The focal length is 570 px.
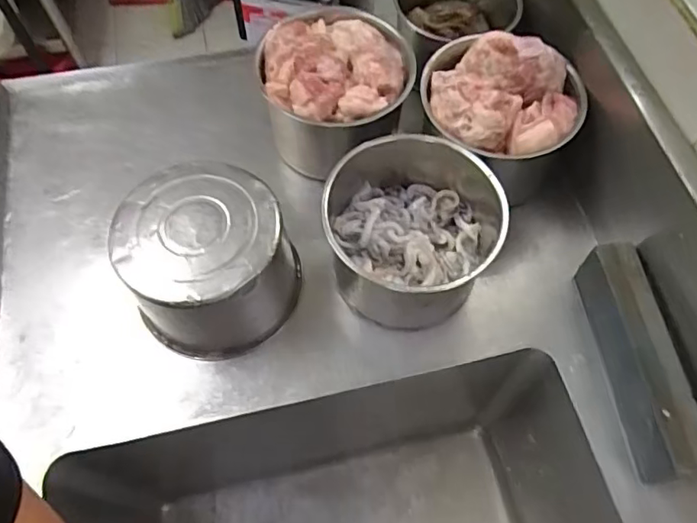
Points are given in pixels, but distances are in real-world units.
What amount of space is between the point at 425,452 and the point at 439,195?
18.06 inches

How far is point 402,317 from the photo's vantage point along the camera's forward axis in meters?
0.57

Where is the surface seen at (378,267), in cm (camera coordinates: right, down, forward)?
(3.1, 0.6, 59.1)

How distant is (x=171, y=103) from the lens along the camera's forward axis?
30.49 inches

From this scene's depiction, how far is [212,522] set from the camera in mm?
839

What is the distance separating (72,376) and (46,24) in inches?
75.22

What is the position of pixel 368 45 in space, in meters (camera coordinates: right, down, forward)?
(0.024, -0.253, 0.665)

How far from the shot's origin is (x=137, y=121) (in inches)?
29.91

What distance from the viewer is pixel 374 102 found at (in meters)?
0.62

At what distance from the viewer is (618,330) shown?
0.55 metres

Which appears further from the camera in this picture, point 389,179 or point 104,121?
point 104,121

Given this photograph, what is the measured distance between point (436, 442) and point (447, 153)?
0.49 metres

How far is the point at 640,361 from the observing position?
52.3cm

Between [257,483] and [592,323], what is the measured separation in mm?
554

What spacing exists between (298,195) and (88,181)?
256 millimetres

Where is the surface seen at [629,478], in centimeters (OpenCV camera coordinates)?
(27.2, 21.0, 54.0)

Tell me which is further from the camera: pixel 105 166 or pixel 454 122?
pixel 105 166

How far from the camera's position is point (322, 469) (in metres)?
0.88

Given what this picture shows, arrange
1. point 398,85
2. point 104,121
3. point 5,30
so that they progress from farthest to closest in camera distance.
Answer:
point 5,30, point 104,121, point 398,85

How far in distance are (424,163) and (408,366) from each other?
224 mm

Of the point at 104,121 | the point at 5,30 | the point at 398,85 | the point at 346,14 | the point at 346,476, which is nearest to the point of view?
the point at 398,85

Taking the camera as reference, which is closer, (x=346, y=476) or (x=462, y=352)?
(x=462, y=352)

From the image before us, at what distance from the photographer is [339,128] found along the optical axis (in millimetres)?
600
